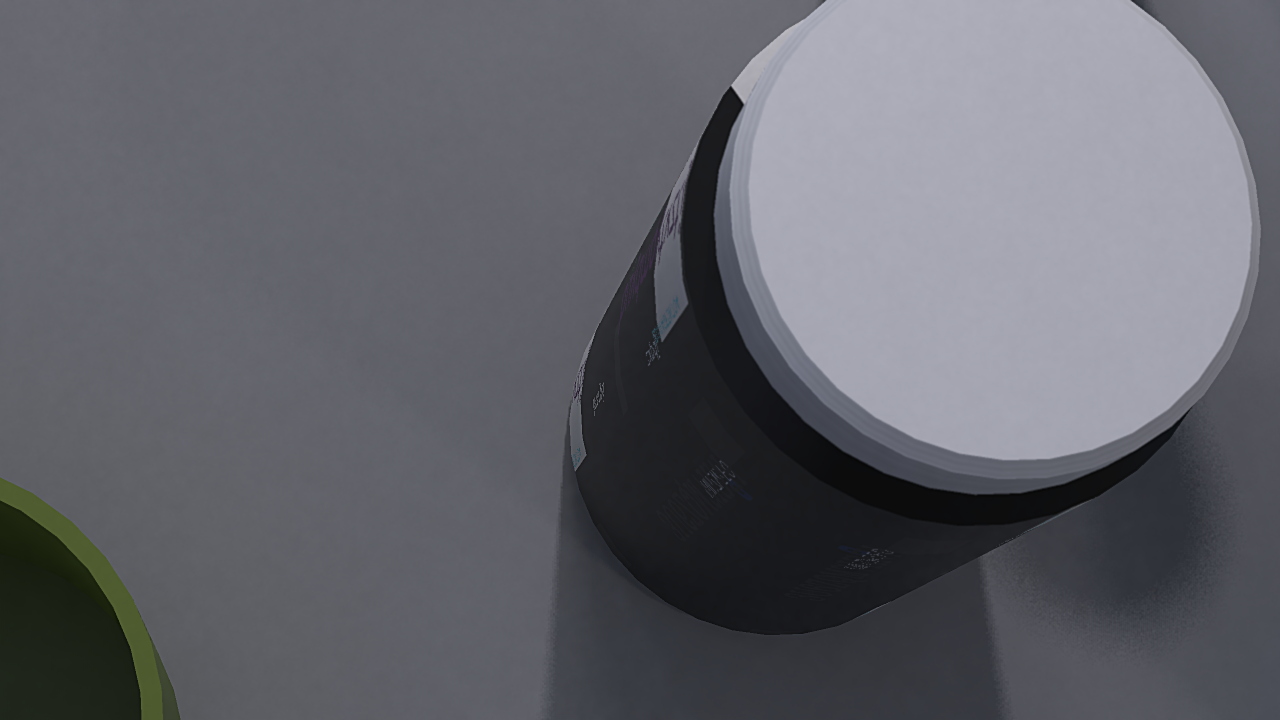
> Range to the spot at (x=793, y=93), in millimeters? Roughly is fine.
About 299 millimetres.
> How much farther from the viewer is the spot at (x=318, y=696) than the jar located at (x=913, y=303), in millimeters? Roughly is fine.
About 129 millimetres.
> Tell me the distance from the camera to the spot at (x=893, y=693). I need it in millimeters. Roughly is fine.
About 440 millimetres.
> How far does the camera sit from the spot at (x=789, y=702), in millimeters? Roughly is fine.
About 436 millimetres.
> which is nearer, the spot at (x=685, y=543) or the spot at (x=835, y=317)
The spot at (x=835, y=317).
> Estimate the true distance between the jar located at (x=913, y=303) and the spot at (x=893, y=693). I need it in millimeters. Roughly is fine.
About 160 millimetres.
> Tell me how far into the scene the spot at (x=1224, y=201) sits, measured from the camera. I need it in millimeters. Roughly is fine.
About 304 millimetres.
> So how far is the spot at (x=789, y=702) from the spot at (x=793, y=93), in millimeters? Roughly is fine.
About 168 millimetres.
